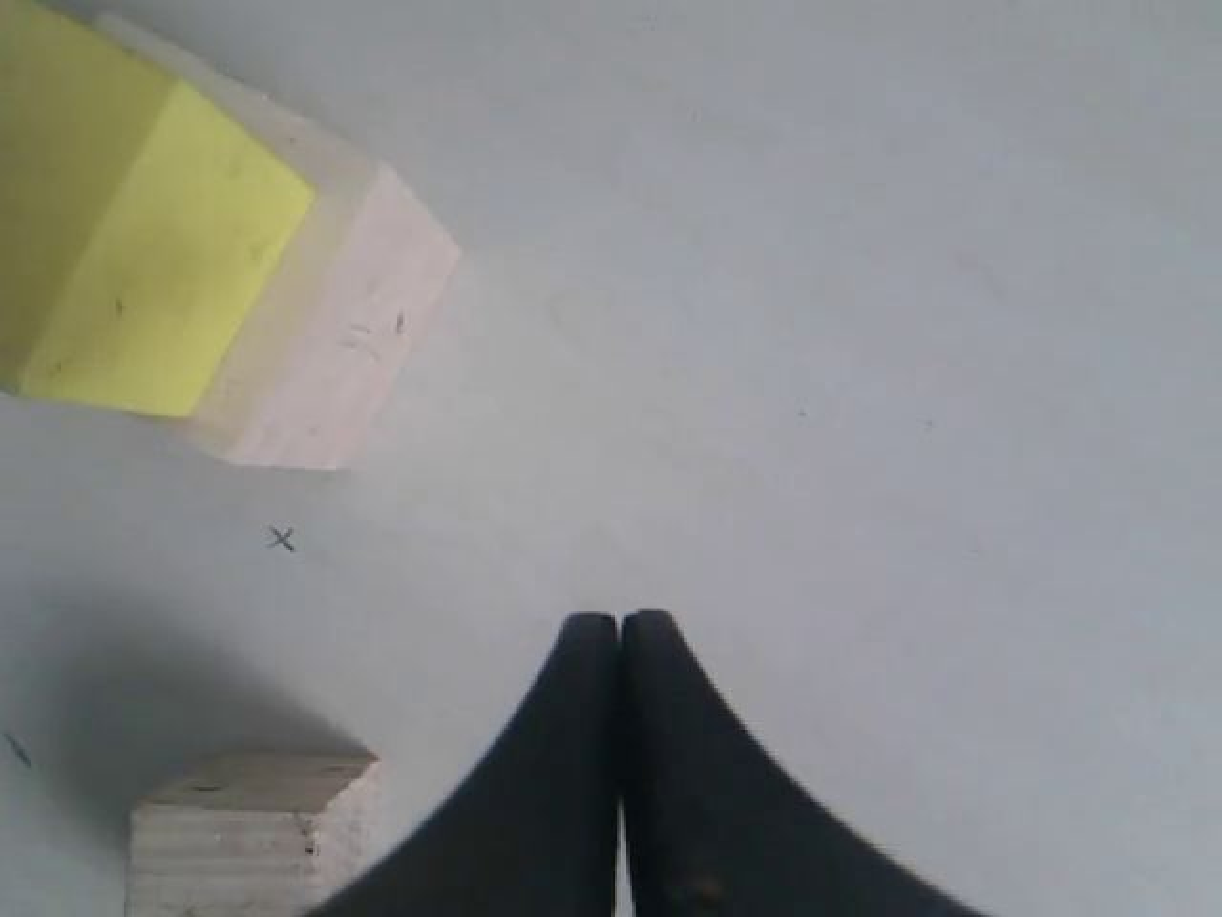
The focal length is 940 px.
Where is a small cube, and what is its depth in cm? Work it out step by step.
Position in the image: (256, 835)
Edge pixels: (132, 835), (369, 835)
Size in the image = 369 - 132 = 237 px
True size ≈ 6.2 cm
Depth = focal length · true size / size in the image = 940 · 6.2 / 237 = 24.6 cm
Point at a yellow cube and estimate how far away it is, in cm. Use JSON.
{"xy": [149, 218], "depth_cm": 17.0}
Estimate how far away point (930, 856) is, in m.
0.274
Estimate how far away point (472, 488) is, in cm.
29.5
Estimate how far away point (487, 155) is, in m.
0.302
